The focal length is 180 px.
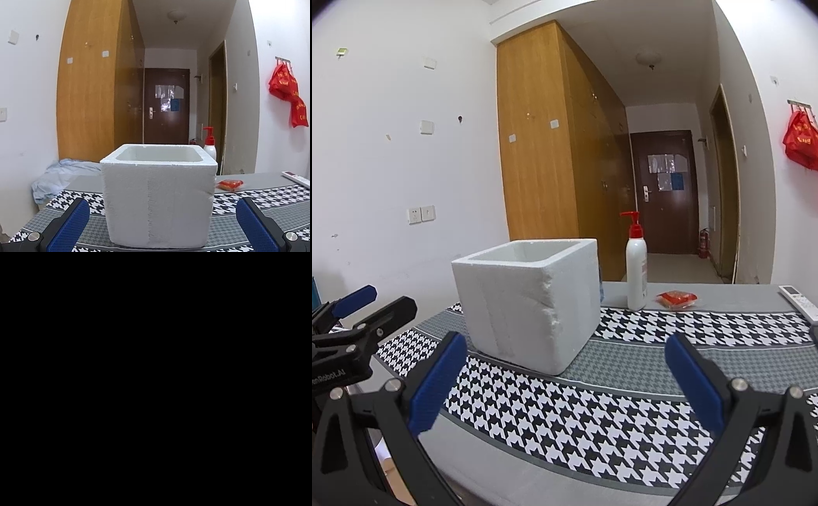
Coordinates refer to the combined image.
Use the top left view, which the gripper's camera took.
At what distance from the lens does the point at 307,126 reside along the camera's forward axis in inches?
49.92

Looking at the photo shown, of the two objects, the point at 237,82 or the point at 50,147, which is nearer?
the point at 50,147

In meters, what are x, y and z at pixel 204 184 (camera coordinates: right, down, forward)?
(0.073, 0.084, 0.243)

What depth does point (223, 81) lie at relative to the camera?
2.528 meters

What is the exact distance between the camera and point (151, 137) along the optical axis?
4061 mm

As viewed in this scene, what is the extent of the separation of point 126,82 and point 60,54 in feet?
2.671

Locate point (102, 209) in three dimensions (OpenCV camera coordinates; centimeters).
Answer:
(-13.5, 20.7, 39.8)

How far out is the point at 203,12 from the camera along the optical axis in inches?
87.24

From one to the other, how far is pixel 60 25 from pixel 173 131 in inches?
126.80

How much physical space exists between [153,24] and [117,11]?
1536mm

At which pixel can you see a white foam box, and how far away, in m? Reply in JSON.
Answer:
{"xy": [157, 193], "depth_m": 0.248}

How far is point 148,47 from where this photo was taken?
3.964 meters

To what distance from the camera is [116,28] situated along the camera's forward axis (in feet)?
4.775

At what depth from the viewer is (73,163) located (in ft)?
4.807

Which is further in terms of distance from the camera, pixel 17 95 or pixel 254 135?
pixel 254 135

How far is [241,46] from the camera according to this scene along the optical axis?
164.9 cm

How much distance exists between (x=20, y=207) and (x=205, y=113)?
121.87 inches
